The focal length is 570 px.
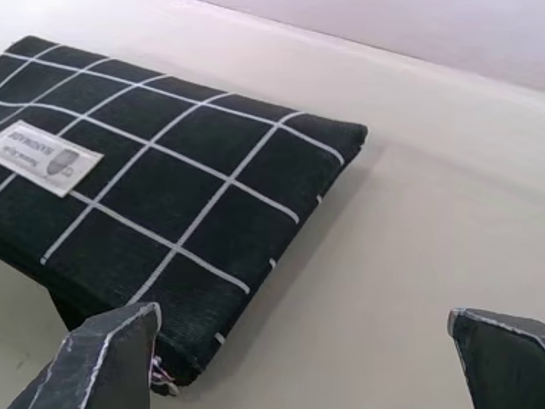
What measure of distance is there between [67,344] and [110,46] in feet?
0.873

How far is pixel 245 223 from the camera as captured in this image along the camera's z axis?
0.209 meters

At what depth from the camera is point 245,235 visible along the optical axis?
20.6cm

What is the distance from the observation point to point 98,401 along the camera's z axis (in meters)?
0.065

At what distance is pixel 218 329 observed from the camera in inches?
7.18

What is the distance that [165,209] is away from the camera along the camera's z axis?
21.6 centimetres

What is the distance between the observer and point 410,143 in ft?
0.795

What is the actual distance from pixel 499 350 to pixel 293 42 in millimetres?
240

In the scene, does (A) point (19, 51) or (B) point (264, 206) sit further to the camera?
(A) point (19, 51)

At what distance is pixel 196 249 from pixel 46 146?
0.092 metres

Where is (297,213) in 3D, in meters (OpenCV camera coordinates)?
(0.009, 0.004, 0.213)

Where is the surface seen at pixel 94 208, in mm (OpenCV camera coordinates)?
(-69, 2, 219)

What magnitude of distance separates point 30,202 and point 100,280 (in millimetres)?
53

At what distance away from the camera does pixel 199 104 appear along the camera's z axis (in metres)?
0.256

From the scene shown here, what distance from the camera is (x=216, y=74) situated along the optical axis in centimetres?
28.3

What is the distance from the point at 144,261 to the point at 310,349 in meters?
0.067

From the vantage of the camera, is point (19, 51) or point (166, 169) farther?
point (19, 51)

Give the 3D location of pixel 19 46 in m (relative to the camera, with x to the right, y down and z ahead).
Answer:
(-0.139, -0.087, 0.319)

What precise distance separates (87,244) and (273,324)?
0.248ft

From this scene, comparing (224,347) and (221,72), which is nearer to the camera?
(224,347)

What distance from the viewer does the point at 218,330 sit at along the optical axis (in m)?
0.182
